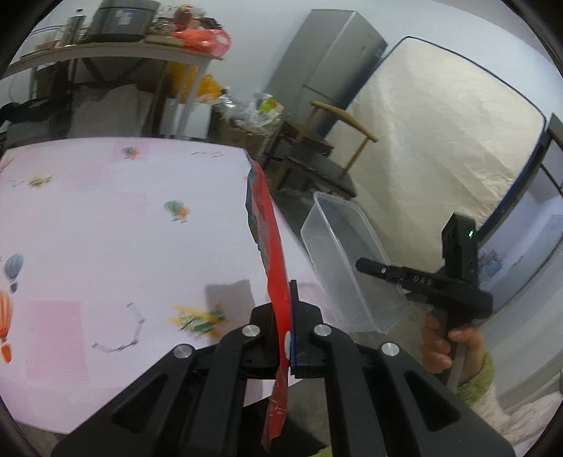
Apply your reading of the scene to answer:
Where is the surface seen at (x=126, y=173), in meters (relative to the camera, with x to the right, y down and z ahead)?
(-0.295, -0.120, 0.318)

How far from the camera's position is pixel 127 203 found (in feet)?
0.922

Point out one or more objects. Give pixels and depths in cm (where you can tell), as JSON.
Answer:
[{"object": "fridge", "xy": [327, 60], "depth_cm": 121.3}, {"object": "red snack bag", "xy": [271, 246]}, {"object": "pink table", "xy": [106, 229], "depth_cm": 23.2}, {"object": "cluttered shelf table", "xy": [106, 49]}, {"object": "mattress", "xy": [440, 141], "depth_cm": 102.7}]

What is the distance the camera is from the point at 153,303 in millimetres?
209

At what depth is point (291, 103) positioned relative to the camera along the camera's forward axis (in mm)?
1491

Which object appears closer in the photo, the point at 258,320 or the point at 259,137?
the point at 258,320

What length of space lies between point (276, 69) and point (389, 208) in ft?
5.340

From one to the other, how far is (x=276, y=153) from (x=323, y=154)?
39.2cm

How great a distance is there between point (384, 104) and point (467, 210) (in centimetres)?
96.7

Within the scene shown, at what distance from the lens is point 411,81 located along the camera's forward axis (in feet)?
3.551

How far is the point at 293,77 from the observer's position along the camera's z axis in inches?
56.83

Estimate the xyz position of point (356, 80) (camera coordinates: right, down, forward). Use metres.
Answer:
(0.639, -1.349, 1.418)

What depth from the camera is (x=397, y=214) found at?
1293 mm

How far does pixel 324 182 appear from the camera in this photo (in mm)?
956

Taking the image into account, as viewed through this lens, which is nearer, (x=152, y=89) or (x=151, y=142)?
(x=151, y=142)

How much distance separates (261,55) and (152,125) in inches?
47.01

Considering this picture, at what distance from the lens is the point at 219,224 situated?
0.349m

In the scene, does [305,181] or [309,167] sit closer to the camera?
[309,167]
